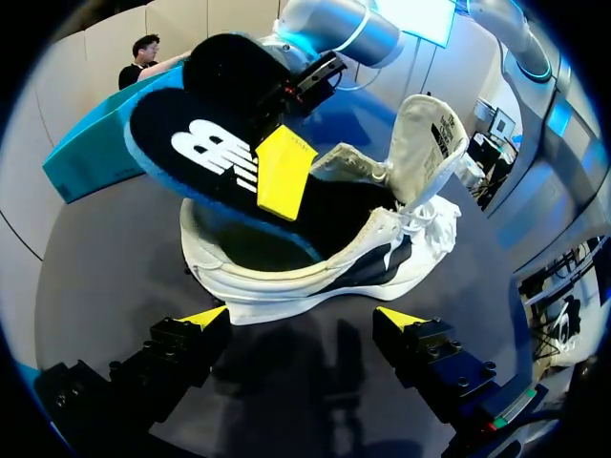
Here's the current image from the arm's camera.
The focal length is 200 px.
Question: What distance separates pixel 331,100 from the camera? (Unit: cm)
Answer: 49.4

Question: For this photo, is pixel 388,288 or pixel 214,293 closer to the camera?
Answer: pixel 214,293

Question: Looking at this photo, is pixel 392,87 farther from the camera than pixel 255,314?
Answer: Yes.

Question: Tell me the distance between the camera and pixel 151,184. (Unit: cm)
Answer: 25.9

Question: Judge whether pixel 386,298 lies more than 8 cm away from the camera.
Answer: Yes.

Question: Could you tell me how far apart pixel 214,293 and pixel 392,87 really are? (Unit: cm)
Answer: 242.6

